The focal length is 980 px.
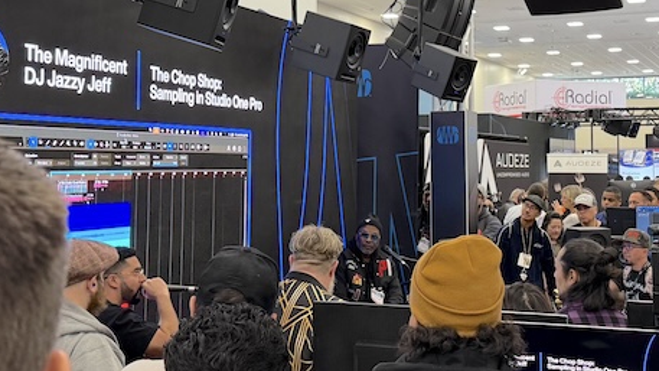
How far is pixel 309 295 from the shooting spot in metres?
3.21

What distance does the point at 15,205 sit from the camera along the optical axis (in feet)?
1.96

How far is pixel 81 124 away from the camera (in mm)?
5961

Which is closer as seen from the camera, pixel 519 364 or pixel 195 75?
pixel 519 364

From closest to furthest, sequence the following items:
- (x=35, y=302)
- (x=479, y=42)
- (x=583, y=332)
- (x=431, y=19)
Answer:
1. (x=35, y=302)
2. (x=583, y=332)
3. (x=431, y=19)
4. (x=479, y=42)

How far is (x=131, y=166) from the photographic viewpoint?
6355 millimetres

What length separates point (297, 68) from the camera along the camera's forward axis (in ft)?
27.4

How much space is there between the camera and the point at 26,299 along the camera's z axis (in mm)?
604

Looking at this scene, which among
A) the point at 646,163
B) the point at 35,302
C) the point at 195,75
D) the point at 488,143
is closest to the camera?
the point at 35,302

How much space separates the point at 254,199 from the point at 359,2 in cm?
1059

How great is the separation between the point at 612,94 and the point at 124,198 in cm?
1372

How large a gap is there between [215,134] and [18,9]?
2.08m

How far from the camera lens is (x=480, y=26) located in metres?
19.9

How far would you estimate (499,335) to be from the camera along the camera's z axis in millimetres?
1826

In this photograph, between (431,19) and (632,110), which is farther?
(632,110)

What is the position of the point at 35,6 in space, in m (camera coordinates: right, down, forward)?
(-1.65, -1.01, 5.62)

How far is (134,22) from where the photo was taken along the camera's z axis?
6476 millimetres

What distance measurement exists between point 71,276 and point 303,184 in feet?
18.7

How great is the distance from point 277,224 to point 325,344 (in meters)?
5.55

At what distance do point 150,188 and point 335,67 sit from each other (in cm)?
158

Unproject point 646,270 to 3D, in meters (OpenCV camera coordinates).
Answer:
(1.70, 0.46, 5.21)

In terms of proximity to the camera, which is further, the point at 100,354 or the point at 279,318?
the point at 279,318

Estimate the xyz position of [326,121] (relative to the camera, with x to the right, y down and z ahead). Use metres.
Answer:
(-0.02, -0.58, 8.99)
